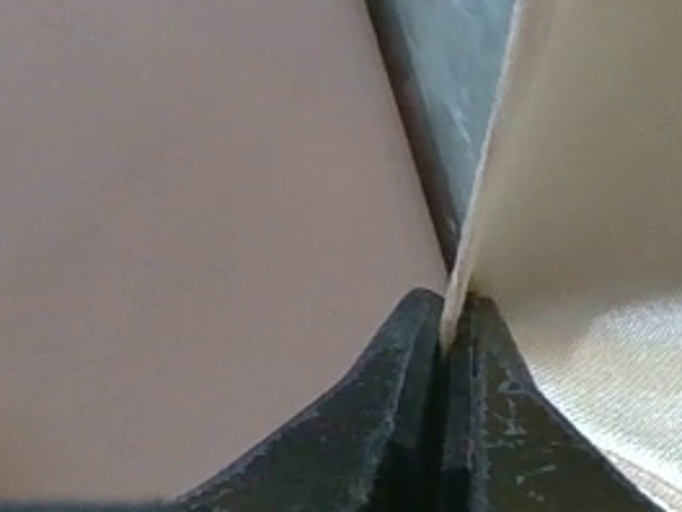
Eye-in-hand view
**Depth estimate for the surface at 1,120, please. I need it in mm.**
168 millimeters

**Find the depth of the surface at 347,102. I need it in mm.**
205 millimeters

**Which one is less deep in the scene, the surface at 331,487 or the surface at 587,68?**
the surface at 331,487

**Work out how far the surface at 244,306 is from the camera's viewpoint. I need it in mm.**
197 millimeters

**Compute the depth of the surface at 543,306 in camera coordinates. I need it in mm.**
173 millimeters

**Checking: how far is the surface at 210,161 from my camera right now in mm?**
189 millimeters

